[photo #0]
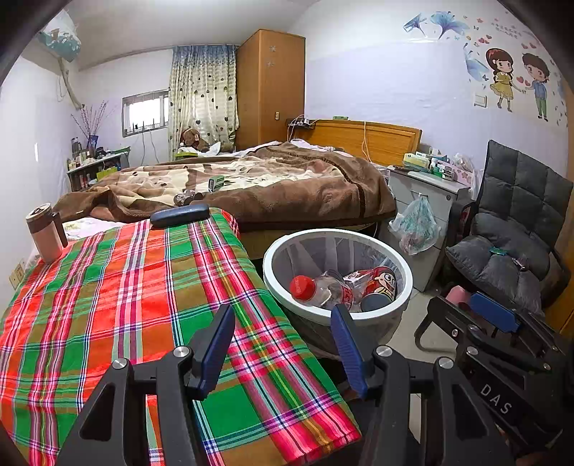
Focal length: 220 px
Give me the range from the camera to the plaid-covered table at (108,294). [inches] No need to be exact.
10 inches.
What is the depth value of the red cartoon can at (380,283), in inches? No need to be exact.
12 inches.
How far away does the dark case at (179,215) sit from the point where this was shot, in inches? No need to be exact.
18 inches.
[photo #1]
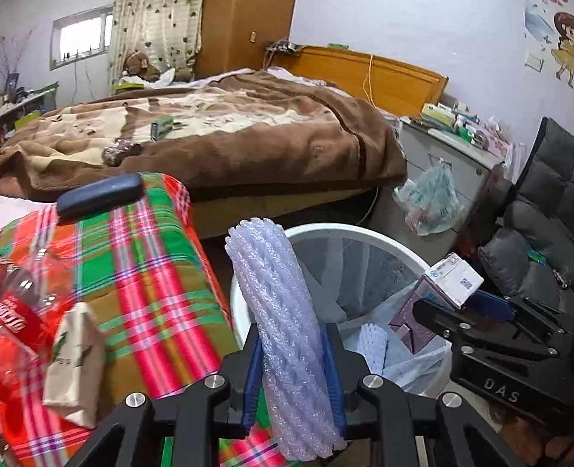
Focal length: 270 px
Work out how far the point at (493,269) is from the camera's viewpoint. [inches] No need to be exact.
17 inches.
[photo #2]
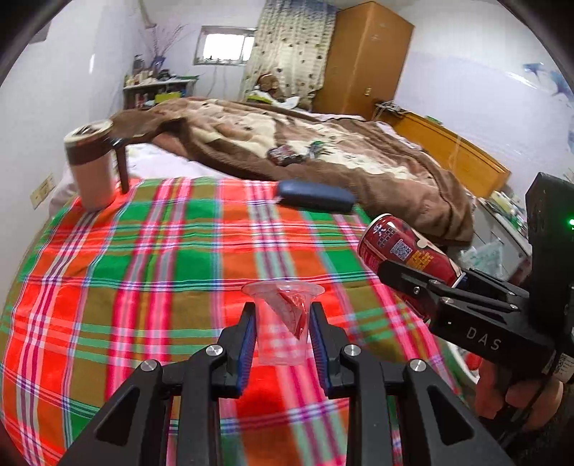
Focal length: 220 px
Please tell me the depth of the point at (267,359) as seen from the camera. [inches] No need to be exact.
4 inches.
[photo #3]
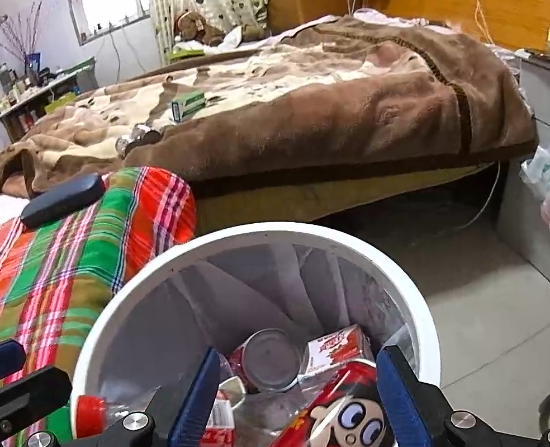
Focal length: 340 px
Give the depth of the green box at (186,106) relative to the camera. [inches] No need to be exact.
33 inches.
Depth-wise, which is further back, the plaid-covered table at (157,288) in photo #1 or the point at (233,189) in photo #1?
The point at (233,189) in photo #1.
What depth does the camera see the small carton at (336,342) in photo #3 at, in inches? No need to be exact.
10 inches.
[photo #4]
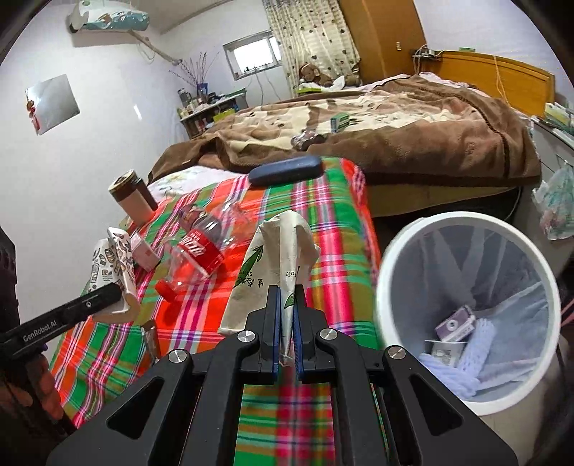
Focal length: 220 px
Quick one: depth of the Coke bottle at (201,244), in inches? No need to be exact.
10 inches.
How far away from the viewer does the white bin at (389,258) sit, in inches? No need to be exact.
8 inches.
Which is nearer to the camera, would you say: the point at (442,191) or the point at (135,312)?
The point at (135,312).
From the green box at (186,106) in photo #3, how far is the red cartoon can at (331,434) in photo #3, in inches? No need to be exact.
33 inches.
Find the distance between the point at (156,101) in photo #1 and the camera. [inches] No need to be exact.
47 inches.
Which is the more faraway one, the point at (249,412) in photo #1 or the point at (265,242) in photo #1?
The point at (265,242) in photo #1.
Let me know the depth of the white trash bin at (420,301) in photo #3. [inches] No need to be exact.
7 inches.
